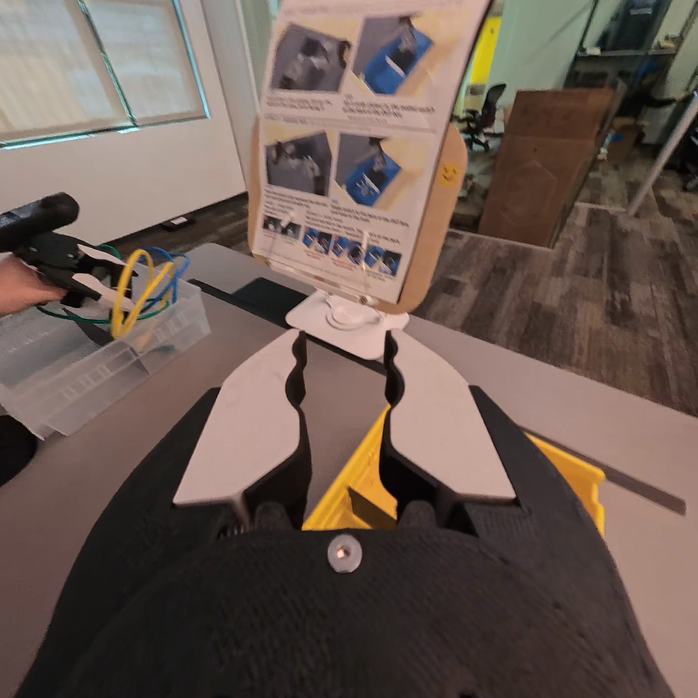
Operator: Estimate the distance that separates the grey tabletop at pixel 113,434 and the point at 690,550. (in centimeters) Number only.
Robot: 74.0
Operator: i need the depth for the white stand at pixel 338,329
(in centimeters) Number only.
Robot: 58.9
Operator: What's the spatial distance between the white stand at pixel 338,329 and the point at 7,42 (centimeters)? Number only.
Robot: 299.0
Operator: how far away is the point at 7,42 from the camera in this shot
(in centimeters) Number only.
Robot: 177.9
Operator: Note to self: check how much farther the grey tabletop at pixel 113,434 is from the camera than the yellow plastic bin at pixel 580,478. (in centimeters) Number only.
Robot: 13.7
